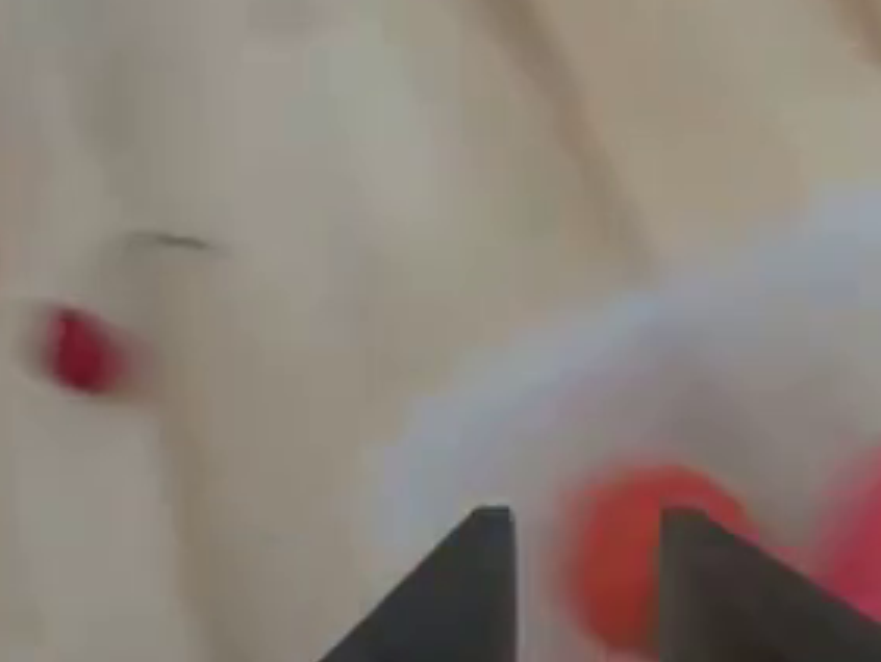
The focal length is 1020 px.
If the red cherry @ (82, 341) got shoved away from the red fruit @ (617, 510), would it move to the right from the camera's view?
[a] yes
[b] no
[b]
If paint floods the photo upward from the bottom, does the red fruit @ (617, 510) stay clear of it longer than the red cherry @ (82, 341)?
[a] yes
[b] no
[b]
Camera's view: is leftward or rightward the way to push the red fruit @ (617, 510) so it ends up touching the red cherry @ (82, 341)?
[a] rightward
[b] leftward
[b]
